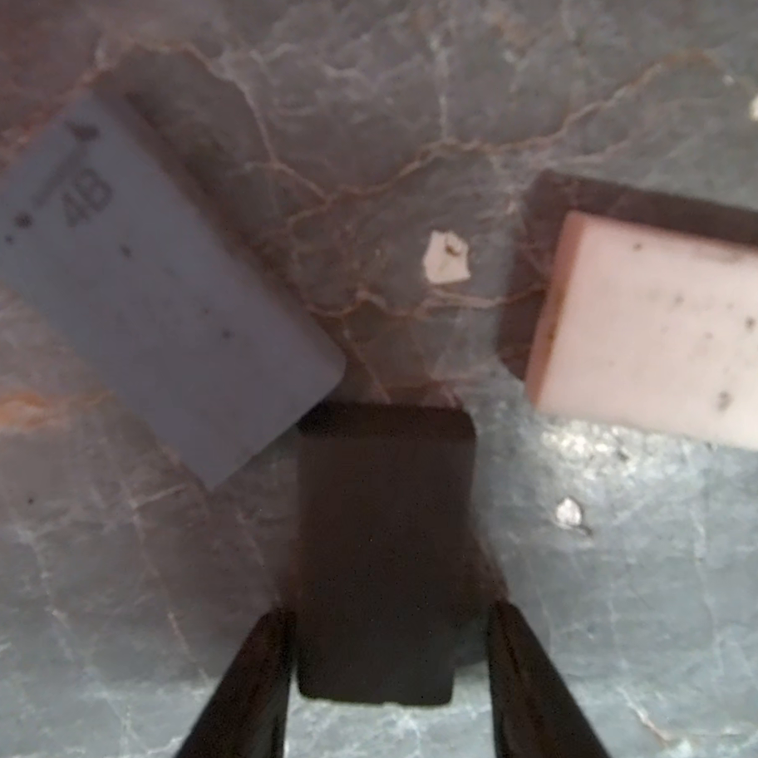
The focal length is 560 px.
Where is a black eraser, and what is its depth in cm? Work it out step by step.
Pixel: (385, 514)
Edge pixels: (377, 703), (388, 405)
Size in the image = sqrt((388 - 377)**2 + (703 - 405)**2) = 298 px
Real size ~ 4.5 cm
Distance = focal length * real size / size in the image = 560 * 4.5 / 298 = 8.5 cm
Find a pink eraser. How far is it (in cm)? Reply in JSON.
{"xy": [721, 339], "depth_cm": 7.1}
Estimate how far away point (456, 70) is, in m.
0.07
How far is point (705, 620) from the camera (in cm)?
9.6
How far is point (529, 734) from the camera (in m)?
0.07
